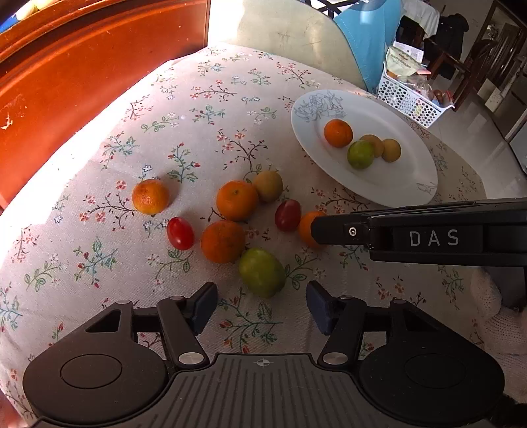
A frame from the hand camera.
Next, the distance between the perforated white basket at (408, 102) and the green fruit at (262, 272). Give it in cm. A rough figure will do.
Around 130 centimetres.

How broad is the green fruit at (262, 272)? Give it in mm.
Around 27 millimetres.

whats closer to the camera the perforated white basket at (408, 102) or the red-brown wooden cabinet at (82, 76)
The red-brown wooden cabinet.

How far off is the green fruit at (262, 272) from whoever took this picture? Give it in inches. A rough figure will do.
Around 6 inches.

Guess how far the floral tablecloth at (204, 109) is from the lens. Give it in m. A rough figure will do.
Around 0.27 metres.

